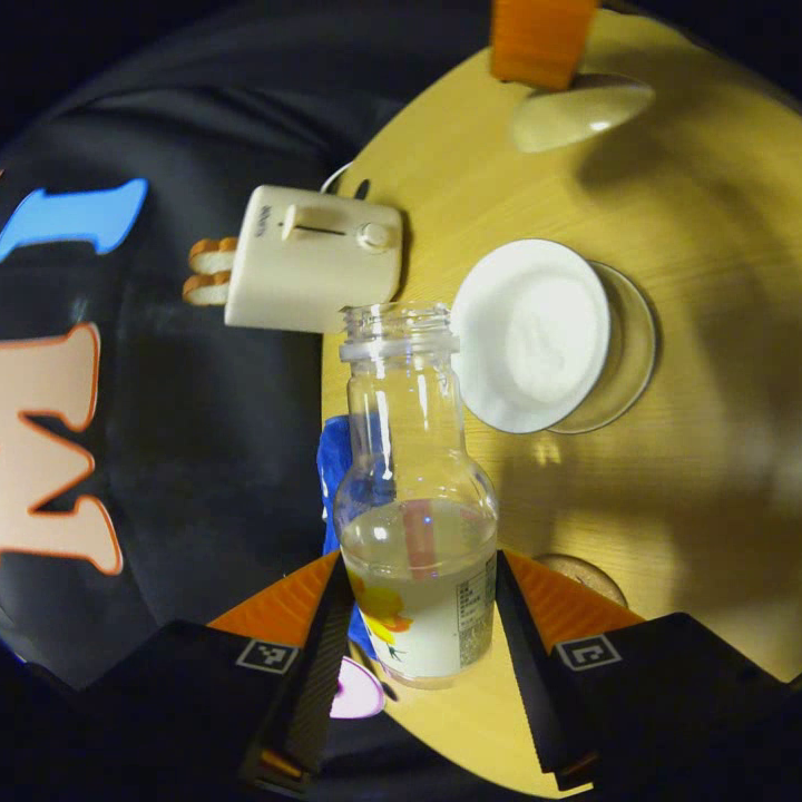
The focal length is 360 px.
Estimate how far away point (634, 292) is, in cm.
13.1
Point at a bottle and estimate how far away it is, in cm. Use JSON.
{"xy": [417, 505], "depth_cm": 9.6}
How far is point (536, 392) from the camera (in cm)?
14.2
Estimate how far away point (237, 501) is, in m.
0.422
